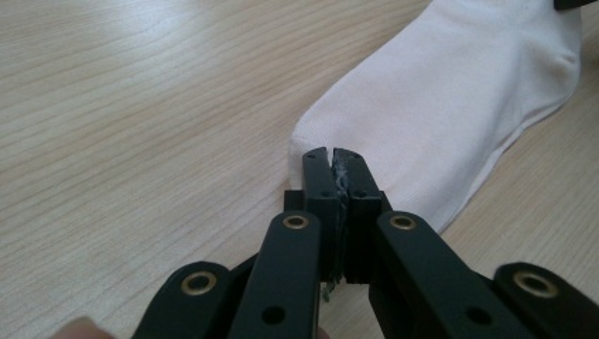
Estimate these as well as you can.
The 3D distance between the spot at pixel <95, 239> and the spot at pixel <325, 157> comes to 9.1 cm.
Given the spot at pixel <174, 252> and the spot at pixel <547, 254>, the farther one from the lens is the spot at pixel <547, 254>.
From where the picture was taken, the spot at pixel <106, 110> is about 13.8 cm away.
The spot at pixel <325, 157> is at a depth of 10.2 cm.
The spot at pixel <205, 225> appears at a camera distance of 12.1 cm.
